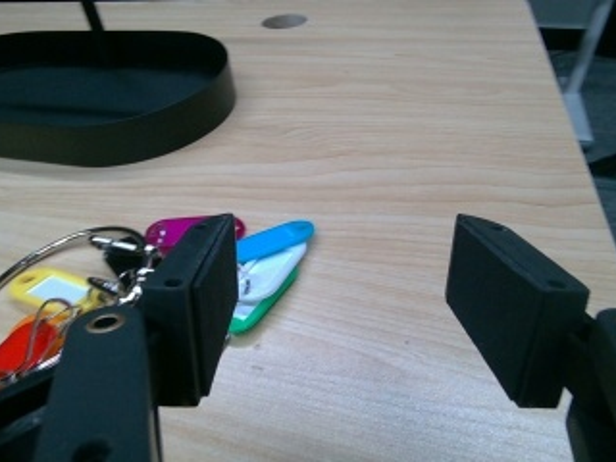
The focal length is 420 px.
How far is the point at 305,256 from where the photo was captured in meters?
0.198

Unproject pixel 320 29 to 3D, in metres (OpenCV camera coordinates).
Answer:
(0.013, -0.204, 0.423)

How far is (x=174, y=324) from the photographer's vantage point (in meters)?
0.071

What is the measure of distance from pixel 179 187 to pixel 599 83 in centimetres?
194.8

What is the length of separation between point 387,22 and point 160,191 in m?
0.313

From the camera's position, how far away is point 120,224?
0.225 metres

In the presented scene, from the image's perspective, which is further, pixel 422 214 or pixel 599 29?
pixel 599 29

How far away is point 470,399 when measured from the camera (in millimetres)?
143

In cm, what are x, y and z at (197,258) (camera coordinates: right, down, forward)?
(-2.1, 0.5, 8.0)

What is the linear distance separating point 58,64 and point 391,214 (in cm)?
37.7

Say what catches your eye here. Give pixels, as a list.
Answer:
- key ring [51,287]

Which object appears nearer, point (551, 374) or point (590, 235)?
point (551, 374)

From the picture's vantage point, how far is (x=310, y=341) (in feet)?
0.539

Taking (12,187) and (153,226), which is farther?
(12,187)

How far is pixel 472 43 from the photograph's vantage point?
36.8cm

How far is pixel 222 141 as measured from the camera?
27.9cm

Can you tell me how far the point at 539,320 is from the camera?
0.235 feet

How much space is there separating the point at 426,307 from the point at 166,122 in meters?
0.191
